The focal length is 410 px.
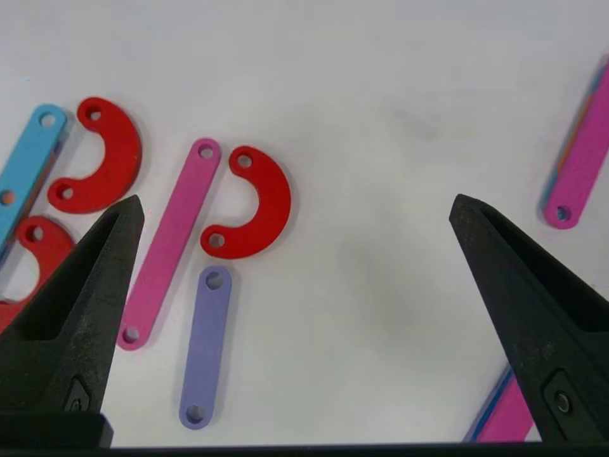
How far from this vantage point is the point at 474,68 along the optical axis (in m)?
0.279

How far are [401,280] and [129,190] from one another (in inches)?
6.68

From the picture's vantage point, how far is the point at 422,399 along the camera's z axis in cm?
23.4

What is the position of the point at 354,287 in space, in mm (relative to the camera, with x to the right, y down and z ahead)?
(28, 34, 241)

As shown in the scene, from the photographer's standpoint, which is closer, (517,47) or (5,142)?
(5,142)

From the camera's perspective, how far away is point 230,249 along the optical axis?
23.4 cm

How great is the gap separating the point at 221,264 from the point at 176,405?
81 millimetres

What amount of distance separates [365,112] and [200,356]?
178 millimetres

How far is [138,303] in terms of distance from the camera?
8.65 inches

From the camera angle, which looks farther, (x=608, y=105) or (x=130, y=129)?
(x=608, y=105)

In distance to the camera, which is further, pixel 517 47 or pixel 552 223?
pixel 517 47

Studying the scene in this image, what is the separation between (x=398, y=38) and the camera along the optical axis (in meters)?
0.277

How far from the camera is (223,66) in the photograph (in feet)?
0.848

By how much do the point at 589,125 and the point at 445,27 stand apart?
0.111 meters

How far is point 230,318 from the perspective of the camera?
0.754 feet

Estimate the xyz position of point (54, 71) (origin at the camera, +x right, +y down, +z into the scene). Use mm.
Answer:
(-159, -100, 245)

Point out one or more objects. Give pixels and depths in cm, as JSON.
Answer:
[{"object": "pink strip", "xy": [172, 244], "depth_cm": 22.8}, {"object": "red curve", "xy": [275, 204], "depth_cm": 24.1}, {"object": "light-blue strip", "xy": [4, 204], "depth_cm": 21.8}, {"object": "purple strip", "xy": [204, 346], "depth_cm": 22.1}]

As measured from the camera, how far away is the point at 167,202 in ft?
0.780
